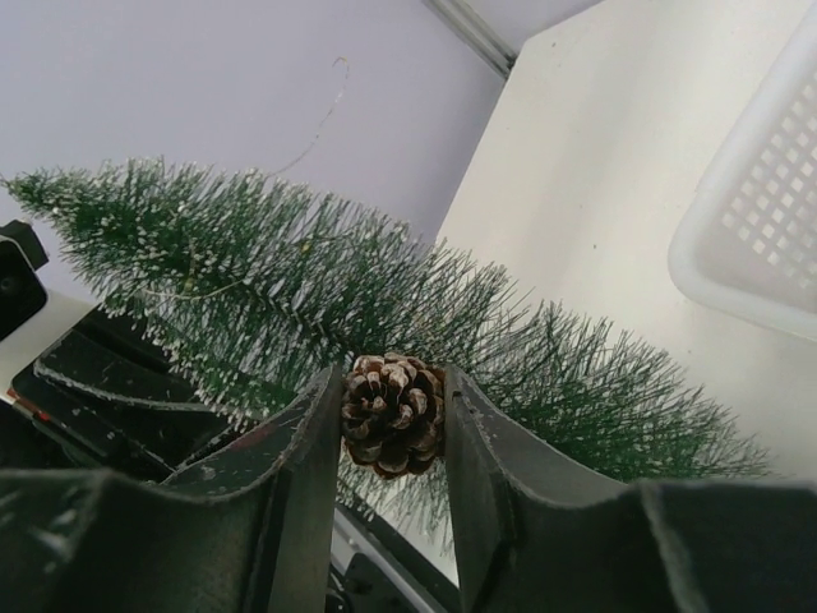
claw tip to the pinecone distance (millimetres): 16
